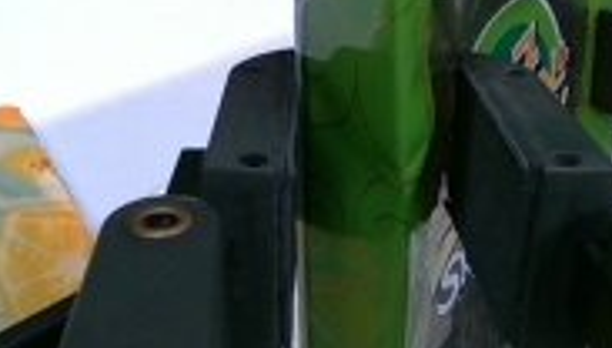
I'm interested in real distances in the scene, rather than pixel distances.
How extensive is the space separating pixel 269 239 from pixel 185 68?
245 millimetres

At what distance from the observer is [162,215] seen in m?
0.077

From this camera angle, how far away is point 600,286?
0.077 meters

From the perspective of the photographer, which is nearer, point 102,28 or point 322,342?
point 322,342

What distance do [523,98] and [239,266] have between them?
0.042 m

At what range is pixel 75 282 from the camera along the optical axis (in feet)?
0.770

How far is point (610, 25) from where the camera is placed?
0.151 metres

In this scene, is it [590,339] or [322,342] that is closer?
[590,339]

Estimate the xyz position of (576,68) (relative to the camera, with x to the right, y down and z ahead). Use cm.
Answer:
(6.0, -2.3, 15.7)

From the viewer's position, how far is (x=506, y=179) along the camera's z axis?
8.4 centimetres

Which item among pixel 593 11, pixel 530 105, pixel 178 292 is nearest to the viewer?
pixel 178 292

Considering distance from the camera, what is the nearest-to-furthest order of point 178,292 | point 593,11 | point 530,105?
point 178,292
point 530,105
point 593,11

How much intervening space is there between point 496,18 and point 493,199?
0.036 meters

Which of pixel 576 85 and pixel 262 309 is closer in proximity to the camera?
pixel 262 309

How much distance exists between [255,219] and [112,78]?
0.782 feet

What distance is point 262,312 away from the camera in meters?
0.085

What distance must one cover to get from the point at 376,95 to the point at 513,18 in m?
0.040

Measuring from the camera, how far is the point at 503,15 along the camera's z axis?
0.366 feet

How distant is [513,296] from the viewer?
0.084 m

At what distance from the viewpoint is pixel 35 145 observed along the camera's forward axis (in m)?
0.262

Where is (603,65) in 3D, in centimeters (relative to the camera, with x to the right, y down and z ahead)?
(6.5, -2.4, 15.5)

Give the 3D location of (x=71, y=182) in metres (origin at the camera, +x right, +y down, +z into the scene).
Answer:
(-0.085, 0.003, 0.268)
